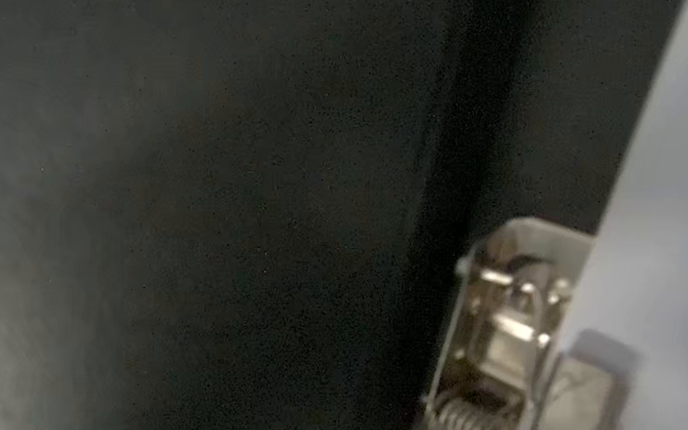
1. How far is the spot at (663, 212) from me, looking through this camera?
8 cm
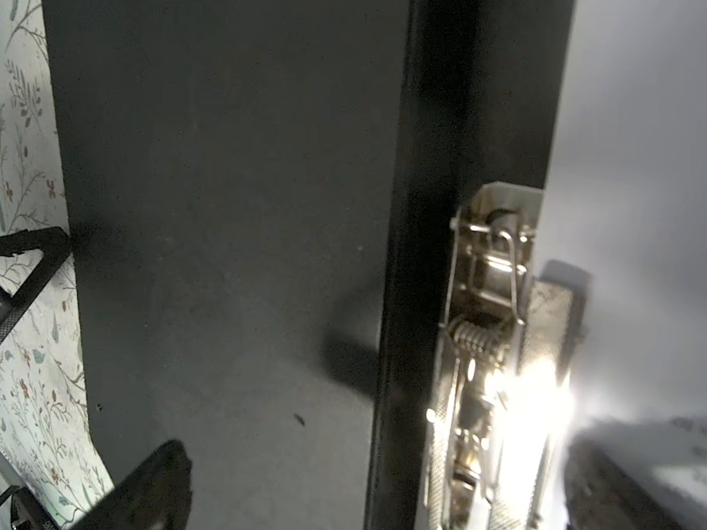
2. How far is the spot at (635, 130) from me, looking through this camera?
7 cm
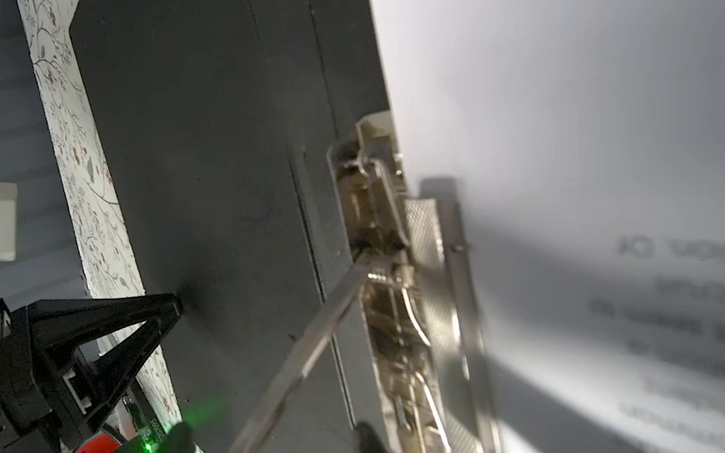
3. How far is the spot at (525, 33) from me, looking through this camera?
7 cm
